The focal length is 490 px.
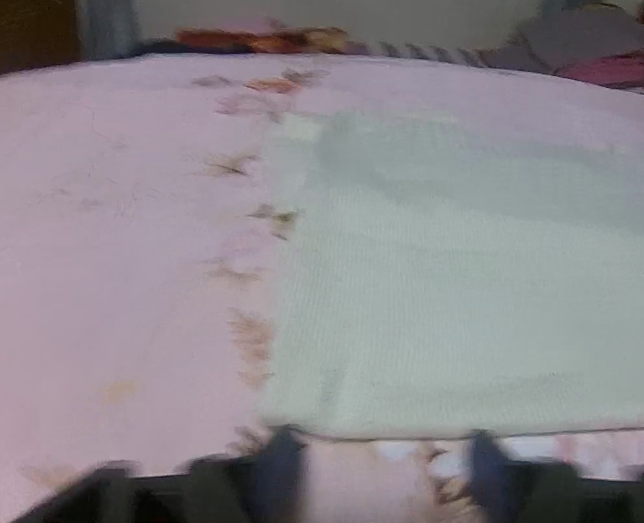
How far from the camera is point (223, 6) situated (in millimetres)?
1675

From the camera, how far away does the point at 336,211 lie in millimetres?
251

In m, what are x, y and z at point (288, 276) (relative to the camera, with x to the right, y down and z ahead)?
(-0.015, 0.006, 0.210)

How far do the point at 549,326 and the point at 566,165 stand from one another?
0.17 m

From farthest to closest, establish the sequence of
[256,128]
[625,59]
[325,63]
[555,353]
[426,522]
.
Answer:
1. [625,59]
2. [325,63]
3. [256,128]
4. [555,353]
5. [426,522]

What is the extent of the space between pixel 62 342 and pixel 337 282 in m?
0.12

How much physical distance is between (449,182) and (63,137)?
0.30 m

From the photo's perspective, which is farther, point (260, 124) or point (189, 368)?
point (260, 124)

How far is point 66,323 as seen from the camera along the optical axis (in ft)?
0.62

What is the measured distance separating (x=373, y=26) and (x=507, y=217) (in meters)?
1.72

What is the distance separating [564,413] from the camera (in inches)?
5.94

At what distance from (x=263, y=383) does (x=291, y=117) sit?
243 mm

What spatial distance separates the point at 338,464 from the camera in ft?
0.46

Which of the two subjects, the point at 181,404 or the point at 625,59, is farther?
the point at 625,59

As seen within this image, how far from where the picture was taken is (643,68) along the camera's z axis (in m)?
1.12

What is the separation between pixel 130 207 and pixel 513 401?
0.22 metres

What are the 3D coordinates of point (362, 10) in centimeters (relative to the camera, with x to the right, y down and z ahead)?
(12.4, -97.1, 168.8)

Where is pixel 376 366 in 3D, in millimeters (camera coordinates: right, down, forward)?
(19, 37, 170)

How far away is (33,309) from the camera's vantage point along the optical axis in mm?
195

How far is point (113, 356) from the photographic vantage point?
0.17m

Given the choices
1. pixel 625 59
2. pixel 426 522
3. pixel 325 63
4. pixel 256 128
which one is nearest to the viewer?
pixel 426 522

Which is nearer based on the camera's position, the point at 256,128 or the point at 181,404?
the point at 181,404

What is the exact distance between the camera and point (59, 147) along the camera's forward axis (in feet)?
1.09
